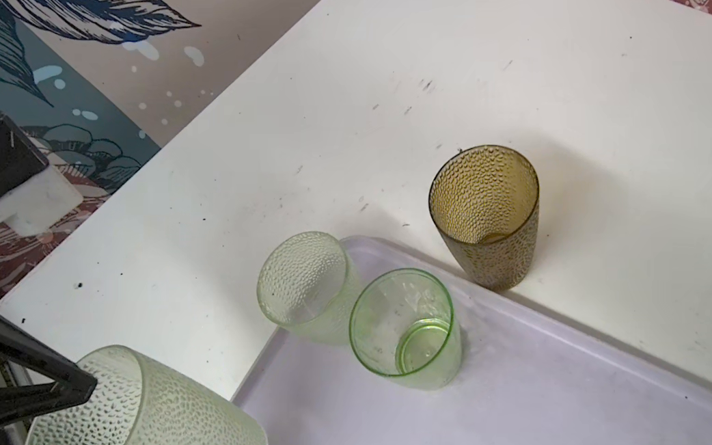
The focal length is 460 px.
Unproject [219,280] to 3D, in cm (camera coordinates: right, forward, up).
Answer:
(-13.0, 49.8, -5.8)

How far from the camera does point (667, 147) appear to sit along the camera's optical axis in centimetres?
37.2

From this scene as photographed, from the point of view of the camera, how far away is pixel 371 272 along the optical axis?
1.395 ft

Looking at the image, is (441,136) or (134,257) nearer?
(441,136)

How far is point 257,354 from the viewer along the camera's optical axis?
0.43 m

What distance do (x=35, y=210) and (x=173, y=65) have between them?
18.70 inches

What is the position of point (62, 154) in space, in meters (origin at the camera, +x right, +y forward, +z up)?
(-0.342, 0.659, 0.068)

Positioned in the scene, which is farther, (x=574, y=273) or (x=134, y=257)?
(x=134, y=257)

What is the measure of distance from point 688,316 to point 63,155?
27.74 inches

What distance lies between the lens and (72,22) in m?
0.61

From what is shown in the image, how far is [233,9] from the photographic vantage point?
2.287ft

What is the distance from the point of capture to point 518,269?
333 millimetres

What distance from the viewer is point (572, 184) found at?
39.2 cm

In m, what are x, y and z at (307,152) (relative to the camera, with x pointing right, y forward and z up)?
(-0.046, 0.543, 0.068)

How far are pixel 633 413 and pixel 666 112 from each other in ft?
0.86

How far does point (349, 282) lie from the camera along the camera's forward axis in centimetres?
34.1

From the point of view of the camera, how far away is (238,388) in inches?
16.18

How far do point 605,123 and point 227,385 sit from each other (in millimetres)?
414

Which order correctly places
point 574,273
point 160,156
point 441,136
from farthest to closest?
point 160,156 > point 441,136 > point 574,273

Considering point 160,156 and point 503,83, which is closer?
point 503,83

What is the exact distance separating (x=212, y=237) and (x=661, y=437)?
0.46 m

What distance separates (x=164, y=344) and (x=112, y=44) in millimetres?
350

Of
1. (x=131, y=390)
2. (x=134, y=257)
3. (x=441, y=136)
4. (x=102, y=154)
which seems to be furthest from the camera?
(x=102, y=154)
